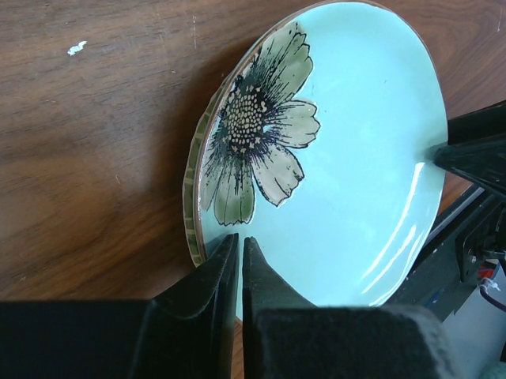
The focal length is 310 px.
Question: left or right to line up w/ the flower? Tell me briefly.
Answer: My answer: right.

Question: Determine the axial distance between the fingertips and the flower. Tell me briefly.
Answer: Around 4.7cm to go.

